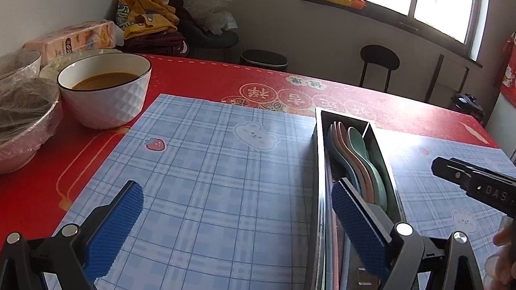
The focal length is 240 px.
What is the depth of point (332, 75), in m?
1.243
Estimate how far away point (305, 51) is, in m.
1.205
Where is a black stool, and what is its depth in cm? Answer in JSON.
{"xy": [261, 59], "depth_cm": 109.4}
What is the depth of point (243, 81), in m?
0.491
